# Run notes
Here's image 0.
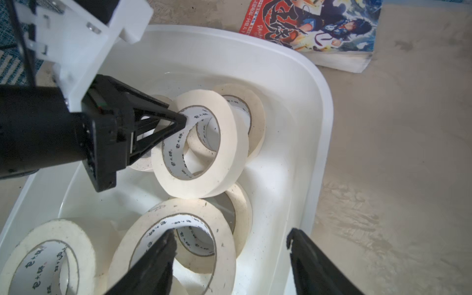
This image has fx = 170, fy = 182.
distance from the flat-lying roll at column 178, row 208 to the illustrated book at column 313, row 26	31.8 centimeters
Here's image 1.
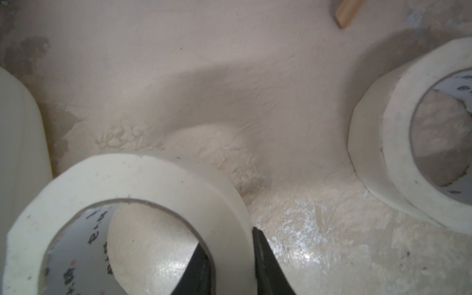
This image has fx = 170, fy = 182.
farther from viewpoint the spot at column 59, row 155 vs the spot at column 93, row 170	the spot at column 59, row 155
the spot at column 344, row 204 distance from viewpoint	14.4 centimeters
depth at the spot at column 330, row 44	14.6 centimeters
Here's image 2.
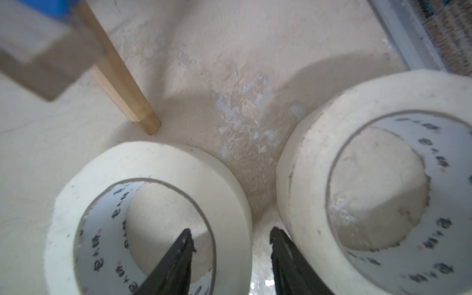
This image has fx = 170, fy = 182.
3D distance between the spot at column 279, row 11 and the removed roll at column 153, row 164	13.2 centimeters
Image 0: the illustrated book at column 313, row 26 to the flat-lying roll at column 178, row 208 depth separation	8.7 centimeters
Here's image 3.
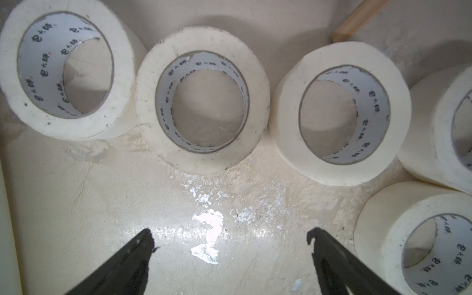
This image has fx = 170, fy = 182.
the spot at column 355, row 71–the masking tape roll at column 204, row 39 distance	13.4 centimeters
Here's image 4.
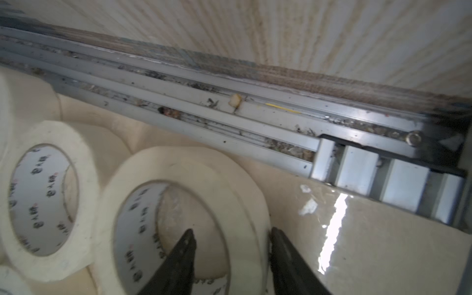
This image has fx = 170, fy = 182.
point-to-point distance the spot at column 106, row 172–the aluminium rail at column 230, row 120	10.7 centimeters
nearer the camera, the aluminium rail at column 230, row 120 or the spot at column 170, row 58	the aluminium rail at column 230, row 120
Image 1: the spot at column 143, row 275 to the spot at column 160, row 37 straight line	22.1 centimeters
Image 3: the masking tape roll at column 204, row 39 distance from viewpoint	13.8 centimeters
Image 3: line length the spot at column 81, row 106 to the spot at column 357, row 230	32.8 centimeters
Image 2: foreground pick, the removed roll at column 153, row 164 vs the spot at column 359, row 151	the removed roll at column 153, row 164
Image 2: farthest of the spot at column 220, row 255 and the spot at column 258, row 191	the spot at column 258, row 191
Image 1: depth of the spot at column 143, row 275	16.3 centimeters
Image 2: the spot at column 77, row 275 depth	9.0 centimeters
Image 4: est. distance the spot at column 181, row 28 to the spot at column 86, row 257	17.2 centimeters
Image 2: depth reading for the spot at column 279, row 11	12.2 centimeters
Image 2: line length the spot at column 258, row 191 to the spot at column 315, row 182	4.5 centimeters
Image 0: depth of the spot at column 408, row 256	19.3 centimeters
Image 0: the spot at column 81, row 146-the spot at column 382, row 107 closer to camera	the spot at column 81, row 146
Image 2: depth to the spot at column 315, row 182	8.0 centimeters
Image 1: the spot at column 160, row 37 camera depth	16.5 centimeters
